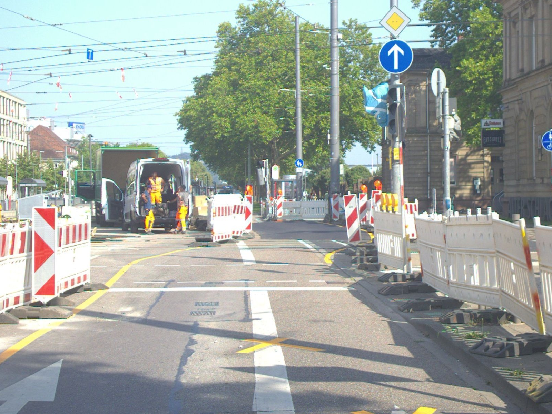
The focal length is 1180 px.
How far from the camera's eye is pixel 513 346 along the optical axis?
972 centimetres

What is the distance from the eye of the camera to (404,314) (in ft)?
45.4

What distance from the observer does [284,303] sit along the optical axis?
1519 centimetres

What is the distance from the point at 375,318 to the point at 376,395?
4.86 metres

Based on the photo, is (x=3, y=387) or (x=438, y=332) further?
(x=438, y=332)

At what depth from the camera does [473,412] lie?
26.4 feet

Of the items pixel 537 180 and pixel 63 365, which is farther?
pixel 537 180

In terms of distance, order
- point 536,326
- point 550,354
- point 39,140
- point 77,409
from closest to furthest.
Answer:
point 77,409 → point 550,354 → point 536,326 → point 39,140

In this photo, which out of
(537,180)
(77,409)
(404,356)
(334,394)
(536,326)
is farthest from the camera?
(537,180)

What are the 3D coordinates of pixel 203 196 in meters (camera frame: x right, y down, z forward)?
(-3.02, -0.45, 49.39)

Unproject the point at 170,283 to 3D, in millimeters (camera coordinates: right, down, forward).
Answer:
(-1605, 1168, 18067)

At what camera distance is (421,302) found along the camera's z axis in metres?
14.1

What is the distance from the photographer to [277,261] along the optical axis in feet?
75.7

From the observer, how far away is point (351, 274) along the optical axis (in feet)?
67.3

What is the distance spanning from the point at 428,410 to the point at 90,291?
31.7 ft

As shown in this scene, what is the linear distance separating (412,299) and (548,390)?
762cm

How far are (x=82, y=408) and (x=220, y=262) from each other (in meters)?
14.8

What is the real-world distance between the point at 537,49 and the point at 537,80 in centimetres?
134

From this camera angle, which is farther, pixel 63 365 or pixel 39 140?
pixel 39 140

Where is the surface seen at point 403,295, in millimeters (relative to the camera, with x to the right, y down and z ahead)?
(1733, 1193, 16100)

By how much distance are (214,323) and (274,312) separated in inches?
44.5

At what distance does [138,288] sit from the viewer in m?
17.3

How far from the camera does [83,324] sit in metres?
13.0
